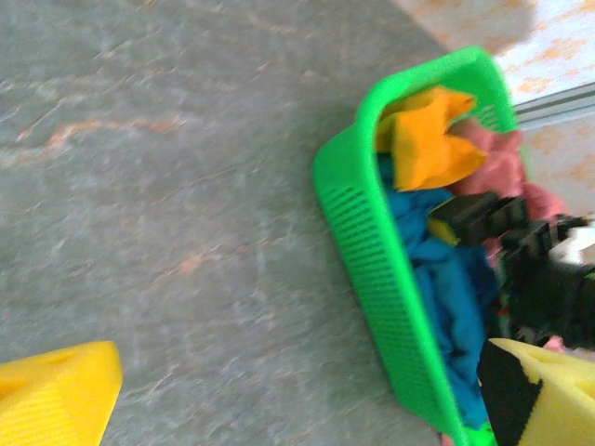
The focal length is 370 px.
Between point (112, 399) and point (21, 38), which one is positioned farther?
point (21, 38)

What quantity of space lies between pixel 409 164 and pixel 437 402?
0.20 metres

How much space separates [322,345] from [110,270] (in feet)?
0.65

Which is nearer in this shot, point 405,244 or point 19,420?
point 19,420

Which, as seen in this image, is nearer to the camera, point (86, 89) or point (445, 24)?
point (86, 89)

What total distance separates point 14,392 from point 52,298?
0.540 feet

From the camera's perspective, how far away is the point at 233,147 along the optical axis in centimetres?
29.1

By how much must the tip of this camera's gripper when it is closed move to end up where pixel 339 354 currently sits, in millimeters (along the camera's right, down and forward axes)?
(44, 92, 259)

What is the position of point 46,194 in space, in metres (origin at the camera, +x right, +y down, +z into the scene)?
(-0.144, -0.017, 0.211)

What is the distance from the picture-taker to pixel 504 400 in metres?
0.08

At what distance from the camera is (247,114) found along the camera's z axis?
30.1 cm

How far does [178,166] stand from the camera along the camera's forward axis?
0.26m

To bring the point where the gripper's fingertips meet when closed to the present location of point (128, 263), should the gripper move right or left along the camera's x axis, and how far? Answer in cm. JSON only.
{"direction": "left", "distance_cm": 10.8}

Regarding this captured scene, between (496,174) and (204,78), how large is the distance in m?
0.29

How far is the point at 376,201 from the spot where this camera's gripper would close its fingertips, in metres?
0.18

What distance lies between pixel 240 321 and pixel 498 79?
35.9 centimetres

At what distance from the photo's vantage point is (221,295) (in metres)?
0.28

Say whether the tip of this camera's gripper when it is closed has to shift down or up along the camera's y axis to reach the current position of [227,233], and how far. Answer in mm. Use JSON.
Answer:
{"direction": "up", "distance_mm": 27}

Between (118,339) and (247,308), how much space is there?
0.10m

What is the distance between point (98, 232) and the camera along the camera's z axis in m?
0.23

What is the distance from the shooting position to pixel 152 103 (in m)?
0.25

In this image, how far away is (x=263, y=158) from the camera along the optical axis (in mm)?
309

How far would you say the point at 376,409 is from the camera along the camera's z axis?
1.253 ft

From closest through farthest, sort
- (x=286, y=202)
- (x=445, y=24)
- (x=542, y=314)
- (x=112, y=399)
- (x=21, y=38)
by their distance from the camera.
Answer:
(x=112, y=399), (x=21, y=38), (x=542, y=314), (x=286, y=202), (x=445, y=24)

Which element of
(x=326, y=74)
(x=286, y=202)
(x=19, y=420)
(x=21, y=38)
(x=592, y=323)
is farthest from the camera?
(x=326, y=74)

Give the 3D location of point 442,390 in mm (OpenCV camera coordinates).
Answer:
(121, 136, 295)

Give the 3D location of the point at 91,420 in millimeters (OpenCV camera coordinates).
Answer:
(-47, 46, 84)
